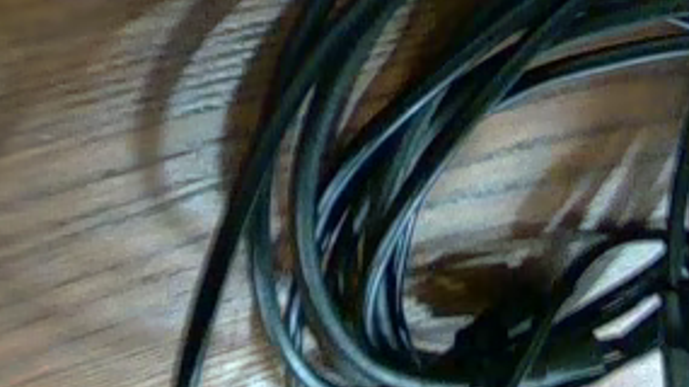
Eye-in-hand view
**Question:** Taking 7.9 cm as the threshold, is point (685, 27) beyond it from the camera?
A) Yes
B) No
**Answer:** A

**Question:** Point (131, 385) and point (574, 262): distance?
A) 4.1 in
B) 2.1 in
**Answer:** A

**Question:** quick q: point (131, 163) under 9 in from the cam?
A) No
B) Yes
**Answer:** B

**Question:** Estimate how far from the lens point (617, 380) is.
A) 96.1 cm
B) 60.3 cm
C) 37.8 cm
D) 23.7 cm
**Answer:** D

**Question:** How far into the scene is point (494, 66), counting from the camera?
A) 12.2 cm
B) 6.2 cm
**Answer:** A

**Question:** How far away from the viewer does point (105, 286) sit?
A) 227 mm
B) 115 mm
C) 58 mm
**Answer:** B

